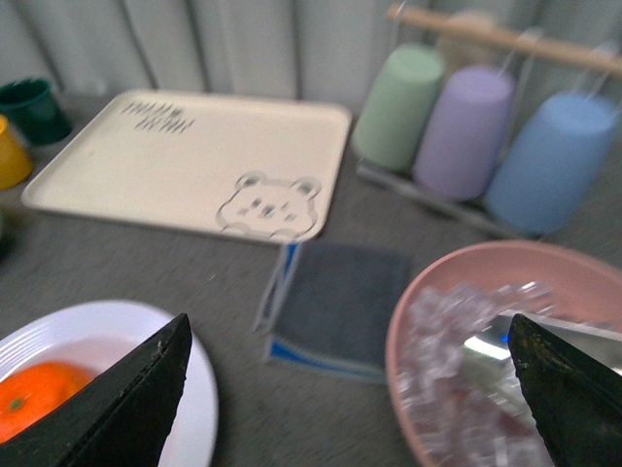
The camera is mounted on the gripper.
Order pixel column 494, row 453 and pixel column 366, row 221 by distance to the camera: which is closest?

pixel column 494, row 453

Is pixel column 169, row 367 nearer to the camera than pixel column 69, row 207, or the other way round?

pixel column 169, row 367

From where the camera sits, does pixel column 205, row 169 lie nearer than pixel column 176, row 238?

no

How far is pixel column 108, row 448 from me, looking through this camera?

2.6 inches

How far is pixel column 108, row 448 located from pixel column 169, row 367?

0.8 inches

